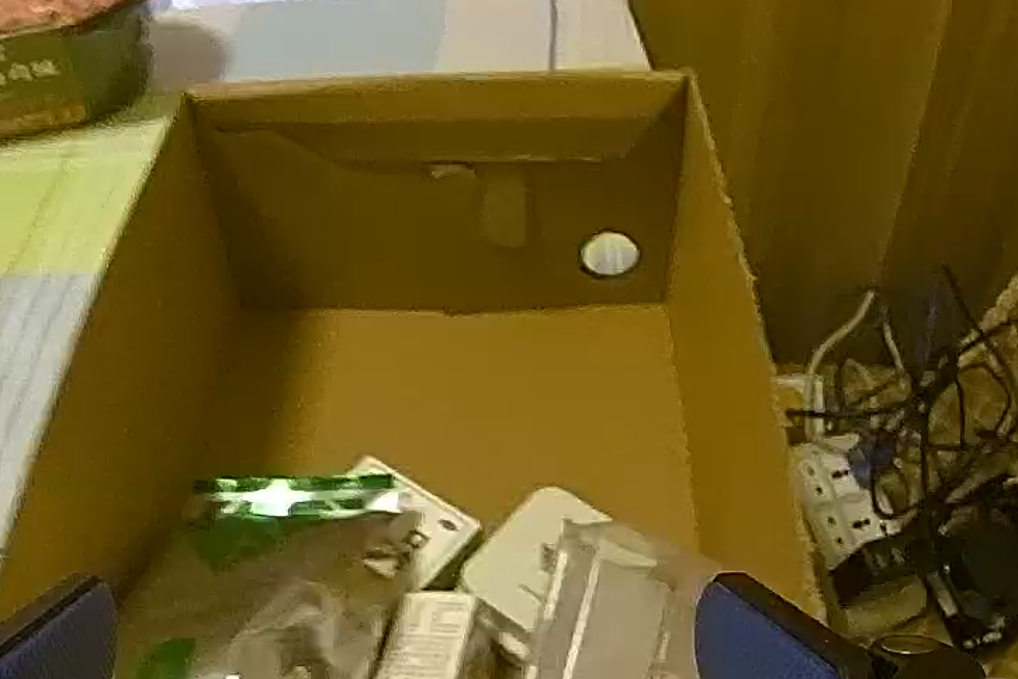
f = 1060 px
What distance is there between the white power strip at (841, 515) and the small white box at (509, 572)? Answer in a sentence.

The distance is about 44.9 centimeters.

